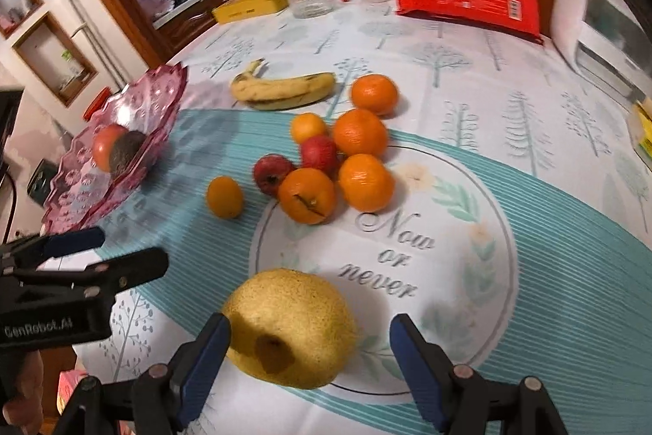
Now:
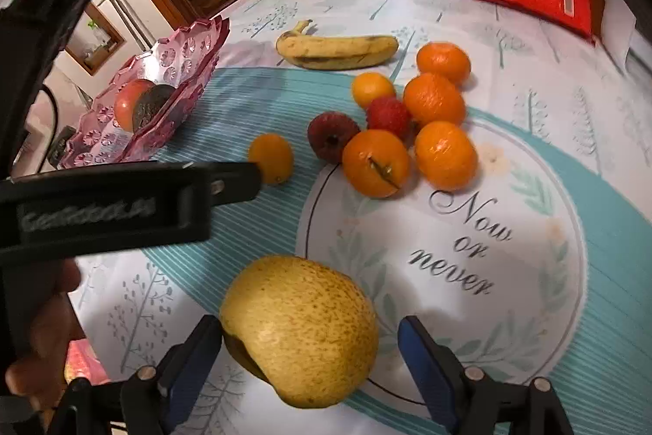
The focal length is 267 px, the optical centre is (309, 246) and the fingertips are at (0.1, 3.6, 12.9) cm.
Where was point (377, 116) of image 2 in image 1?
[307, 154]
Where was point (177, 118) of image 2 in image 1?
[148, 163]
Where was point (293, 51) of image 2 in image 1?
[243, 94]
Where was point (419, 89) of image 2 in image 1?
[345, 125]
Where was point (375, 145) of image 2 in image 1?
[302, 182]
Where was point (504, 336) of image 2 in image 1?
[432, 332]
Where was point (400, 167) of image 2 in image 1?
[324, 198]
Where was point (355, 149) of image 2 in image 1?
[287, 187]
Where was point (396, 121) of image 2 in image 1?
[323, 158]
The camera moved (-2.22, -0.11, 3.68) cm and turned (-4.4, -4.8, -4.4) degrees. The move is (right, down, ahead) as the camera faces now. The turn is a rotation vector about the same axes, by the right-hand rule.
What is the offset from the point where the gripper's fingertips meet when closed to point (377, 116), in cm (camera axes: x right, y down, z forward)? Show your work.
In image 1: (307, 154)
Lens distortion: too large to triangulate
Depth by eye: about 14.9 cm
Right of the camera: about 4.2 cm
Down from the camera: about -8.1 cm
From the fingertips = (right, down, depth) - fingertips = (4.2, -8.1, 14.9) - (0.1, 3.6, 12.9) = (4.1, -11.7, 2.0) cm
Between the fingers? no
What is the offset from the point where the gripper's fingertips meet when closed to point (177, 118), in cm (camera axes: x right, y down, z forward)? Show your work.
In image 1: (148, 163)
Lens distortion: too large to triangulate
Depth by eye: about 18.7 cm
Right of the camera: about -11.3 cm
Down from the camera: about -10.8 cm
From the fingertips = (right, down, depth) - fingertips = (-11.3, -10.8, 18.7) - (0.1, 3.6, 12.9) = (-11.4, -14.4, 5.8) cm
Between the fingers? no
